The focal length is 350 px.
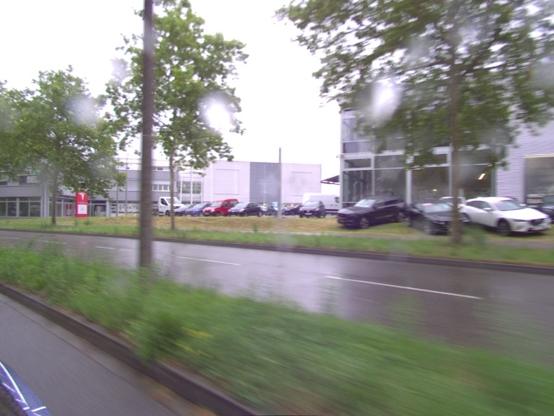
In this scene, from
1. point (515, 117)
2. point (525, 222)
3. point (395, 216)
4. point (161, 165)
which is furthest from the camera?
point (161, 165)

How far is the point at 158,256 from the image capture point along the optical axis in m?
11.9

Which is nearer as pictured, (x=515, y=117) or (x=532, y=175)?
(x=515, y=117)

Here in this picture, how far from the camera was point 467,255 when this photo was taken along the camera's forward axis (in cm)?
901

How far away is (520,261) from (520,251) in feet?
8.02

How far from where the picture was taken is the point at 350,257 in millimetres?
10698

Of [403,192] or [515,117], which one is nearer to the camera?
[515,117]

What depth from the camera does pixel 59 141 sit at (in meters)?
26.9

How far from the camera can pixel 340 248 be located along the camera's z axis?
11.3m

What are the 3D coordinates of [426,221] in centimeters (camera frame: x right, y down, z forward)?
(731, 63, 1671)

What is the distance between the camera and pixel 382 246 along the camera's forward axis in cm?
1095

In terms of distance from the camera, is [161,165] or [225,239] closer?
[225,239]

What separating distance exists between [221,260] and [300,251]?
284cm

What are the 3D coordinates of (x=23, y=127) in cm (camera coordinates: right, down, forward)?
(-1822, -561, 2523)

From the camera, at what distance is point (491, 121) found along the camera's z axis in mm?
14808

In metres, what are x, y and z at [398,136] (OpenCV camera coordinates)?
(5.07, -2.88, 14.24)

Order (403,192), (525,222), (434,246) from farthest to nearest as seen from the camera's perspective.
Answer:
(403,192) → (525,222) → (434,246)

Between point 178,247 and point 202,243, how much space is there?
42.7 inches

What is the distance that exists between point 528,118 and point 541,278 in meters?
7.62

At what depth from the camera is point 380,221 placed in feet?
67.0

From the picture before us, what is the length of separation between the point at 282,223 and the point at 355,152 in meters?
8.55

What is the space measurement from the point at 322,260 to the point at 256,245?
303cm

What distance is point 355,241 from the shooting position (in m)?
13.0
